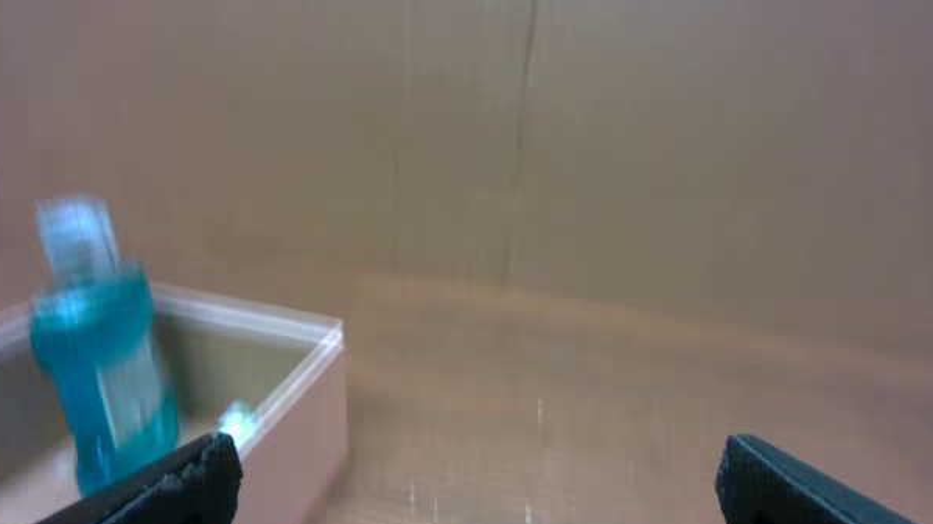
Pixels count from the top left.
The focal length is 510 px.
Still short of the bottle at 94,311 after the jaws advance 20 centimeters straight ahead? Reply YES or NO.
NO

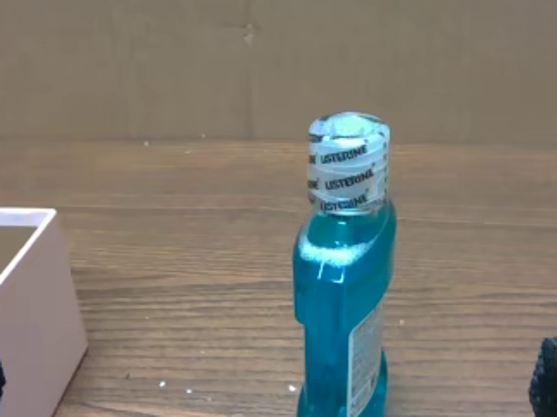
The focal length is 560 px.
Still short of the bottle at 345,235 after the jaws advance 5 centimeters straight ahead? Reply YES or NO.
YES

